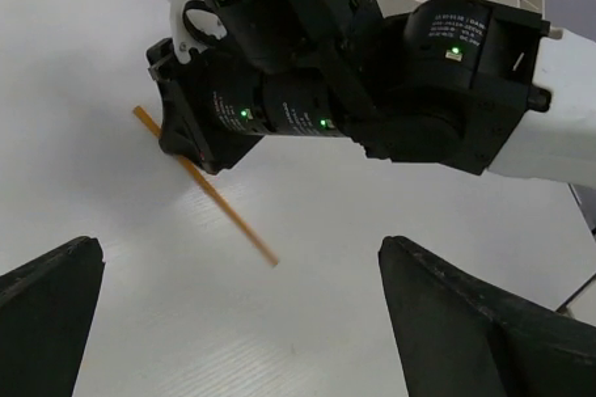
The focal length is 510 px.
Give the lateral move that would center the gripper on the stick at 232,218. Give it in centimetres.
left: 1.9 cm
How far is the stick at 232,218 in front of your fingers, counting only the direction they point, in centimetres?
18.9 cm
